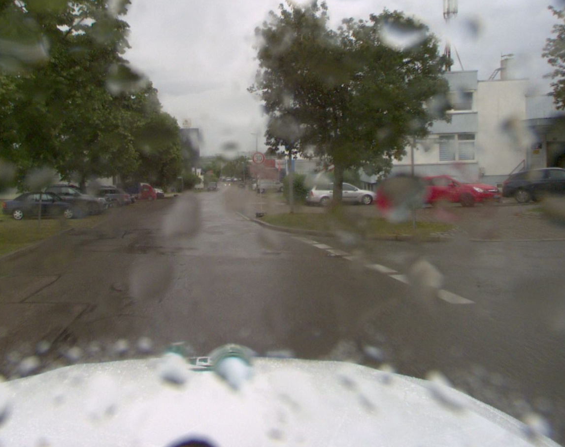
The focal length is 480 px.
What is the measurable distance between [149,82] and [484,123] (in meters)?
26.5

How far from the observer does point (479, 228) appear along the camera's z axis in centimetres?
1384

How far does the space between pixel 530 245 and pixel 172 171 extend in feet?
144

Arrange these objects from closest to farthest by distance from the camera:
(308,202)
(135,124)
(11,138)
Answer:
(11,138) → (135,124) → (308,202)

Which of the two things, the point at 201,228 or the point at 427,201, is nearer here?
the point at 201,228

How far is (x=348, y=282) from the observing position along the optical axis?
23.4ft

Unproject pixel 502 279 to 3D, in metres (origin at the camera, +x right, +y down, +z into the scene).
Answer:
(3.01, 0.74, 7.56)

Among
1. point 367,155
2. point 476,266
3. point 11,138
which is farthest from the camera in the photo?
point 367,155

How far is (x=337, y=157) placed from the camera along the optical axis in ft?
51.6

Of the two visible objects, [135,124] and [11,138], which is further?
[135,124]

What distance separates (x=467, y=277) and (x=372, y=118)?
8.05m

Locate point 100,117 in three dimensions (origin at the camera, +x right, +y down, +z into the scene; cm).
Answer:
(-1049, -593, 2554)

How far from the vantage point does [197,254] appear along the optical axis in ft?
32.5

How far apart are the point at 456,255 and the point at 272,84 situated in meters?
9.86

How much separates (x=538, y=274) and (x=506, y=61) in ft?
110

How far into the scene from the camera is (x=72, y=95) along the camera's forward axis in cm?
1246

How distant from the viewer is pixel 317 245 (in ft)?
37.2

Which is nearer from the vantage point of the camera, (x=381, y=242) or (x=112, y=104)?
(x=381, y=242)

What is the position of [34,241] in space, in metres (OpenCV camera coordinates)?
(-6.81, 0.52, 12.19)

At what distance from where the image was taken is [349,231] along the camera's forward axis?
536 inches

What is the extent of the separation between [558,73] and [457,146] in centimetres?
1807

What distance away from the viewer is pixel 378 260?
366 inches

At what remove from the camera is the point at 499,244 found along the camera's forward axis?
10903 mm
